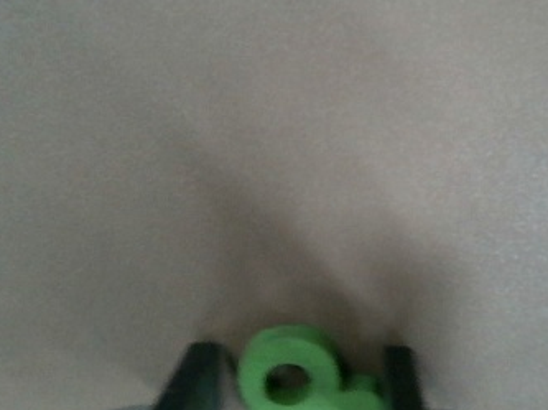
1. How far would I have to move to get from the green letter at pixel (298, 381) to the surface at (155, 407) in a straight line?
~0.035 m.
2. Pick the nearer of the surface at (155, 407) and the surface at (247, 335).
The surface at (155, 407).
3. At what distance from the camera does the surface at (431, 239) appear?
~0.146 m.
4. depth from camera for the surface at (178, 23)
~0.143 m.
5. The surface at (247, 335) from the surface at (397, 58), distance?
~0.074 m.
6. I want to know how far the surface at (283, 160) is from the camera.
~0.146 m.
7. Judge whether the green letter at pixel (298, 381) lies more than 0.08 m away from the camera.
Yes.
